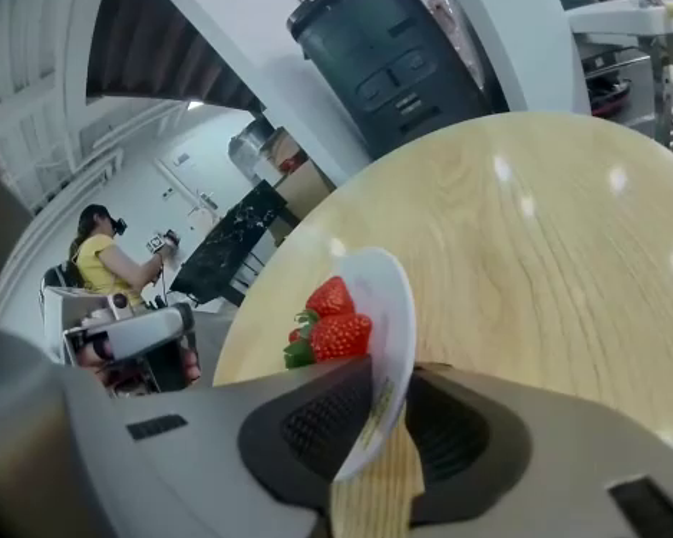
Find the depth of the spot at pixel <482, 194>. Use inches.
about 6.6 in
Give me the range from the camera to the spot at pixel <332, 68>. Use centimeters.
about 69.8 cm
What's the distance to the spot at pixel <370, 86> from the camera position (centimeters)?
about 70.3 cm
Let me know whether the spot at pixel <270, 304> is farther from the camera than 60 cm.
no
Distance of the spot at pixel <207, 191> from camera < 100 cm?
no
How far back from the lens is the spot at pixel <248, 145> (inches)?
about 61.6 in
